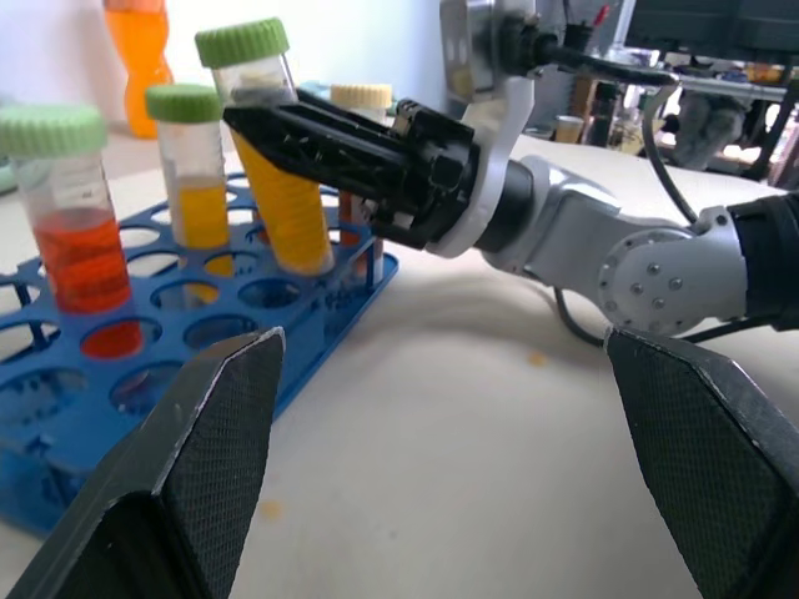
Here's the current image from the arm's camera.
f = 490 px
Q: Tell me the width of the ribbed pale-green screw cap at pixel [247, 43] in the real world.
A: about 0.5 inches
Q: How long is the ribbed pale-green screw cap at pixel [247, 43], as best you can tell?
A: about 1.3 inches
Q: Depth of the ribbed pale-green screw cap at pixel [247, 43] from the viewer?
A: about 7.1 inches
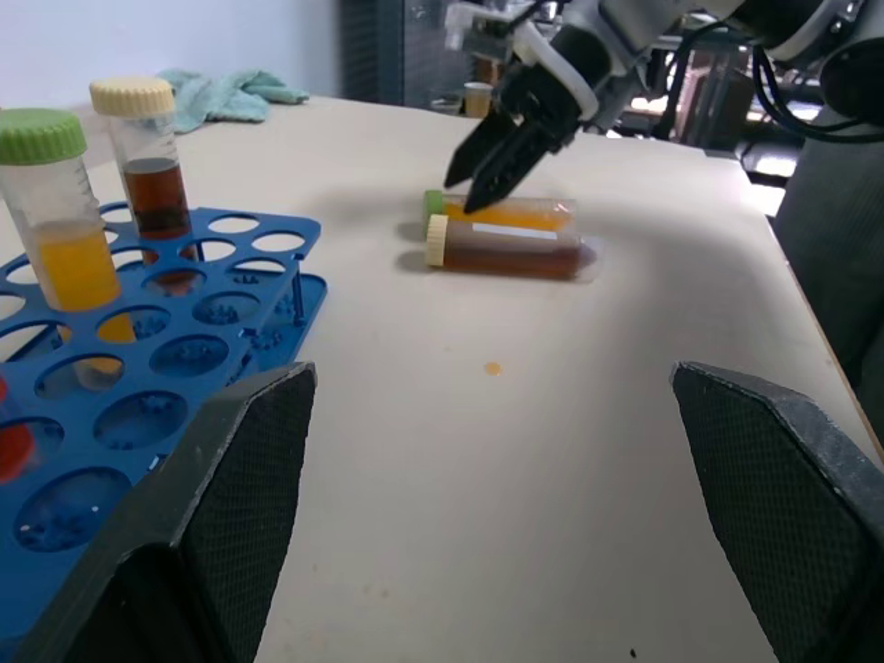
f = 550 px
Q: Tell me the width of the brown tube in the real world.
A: about 1.2 inches
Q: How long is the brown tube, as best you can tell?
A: about 4.7 inches
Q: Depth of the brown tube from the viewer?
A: about 14.3 inches
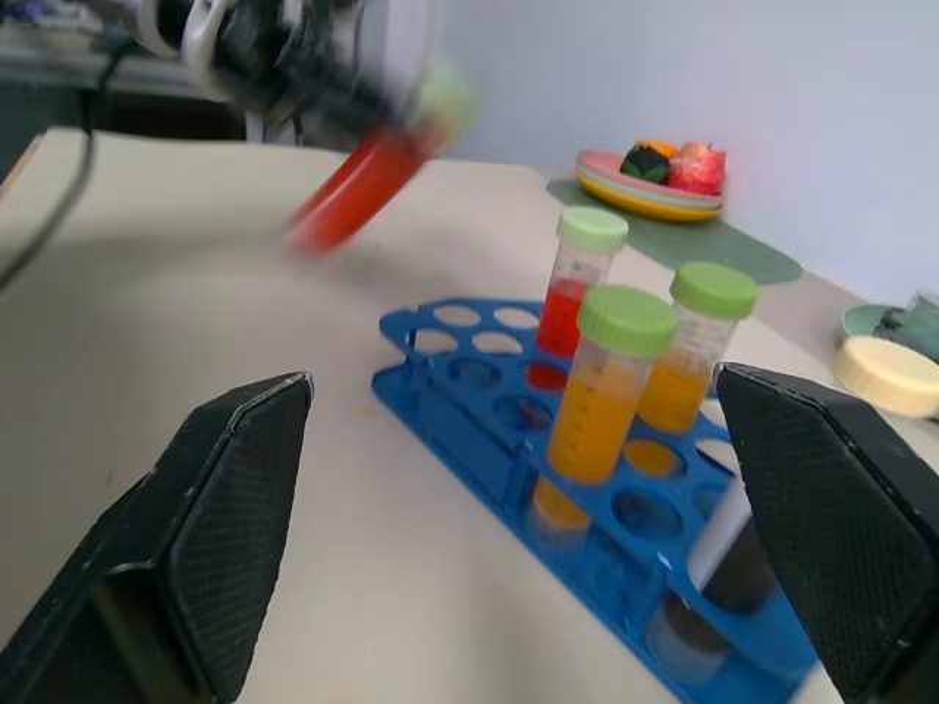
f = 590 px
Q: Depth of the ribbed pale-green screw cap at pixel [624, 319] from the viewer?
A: about 7.8 inches
